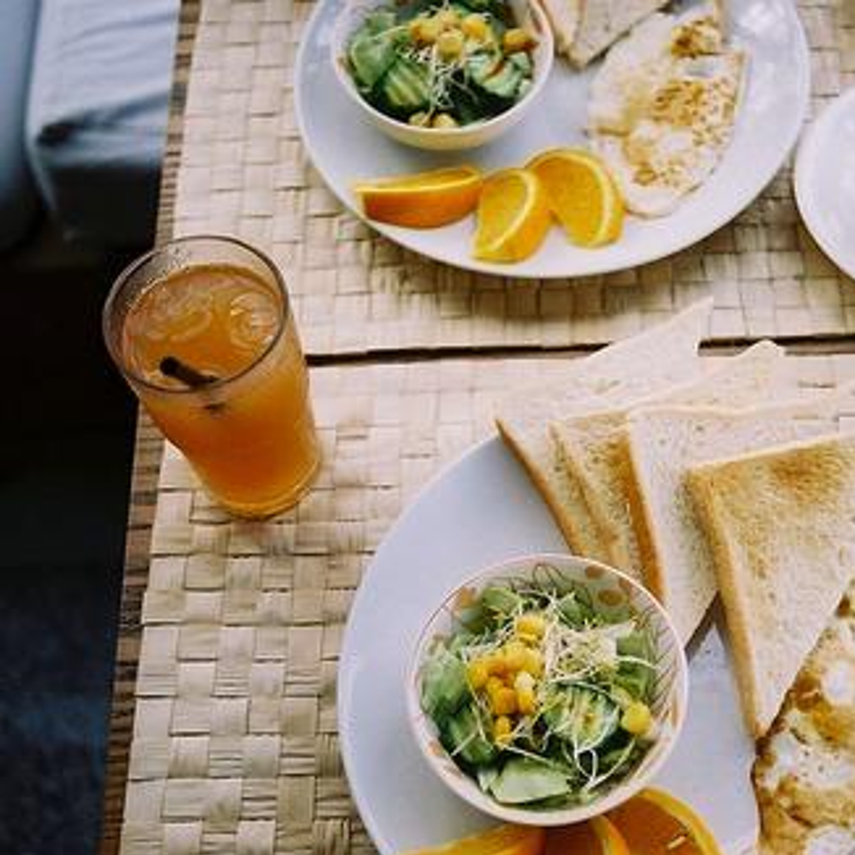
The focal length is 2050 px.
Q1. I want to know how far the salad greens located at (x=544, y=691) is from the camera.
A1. approx. 821 mm

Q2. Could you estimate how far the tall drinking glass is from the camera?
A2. approx. 879 mm

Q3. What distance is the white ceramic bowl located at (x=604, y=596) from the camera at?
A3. approx. 850 mm

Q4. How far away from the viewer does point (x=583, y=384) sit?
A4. approx. 928 mm

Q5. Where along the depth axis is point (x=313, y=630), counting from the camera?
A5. approx. 899 mm

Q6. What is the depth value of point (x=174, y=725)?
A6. approx. 877 mm

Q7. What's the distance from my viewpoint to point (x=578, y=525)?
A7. approx. 894 mm

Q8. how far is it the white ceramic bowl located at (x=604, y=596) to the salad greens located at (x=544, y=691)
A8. approx. 52 mm

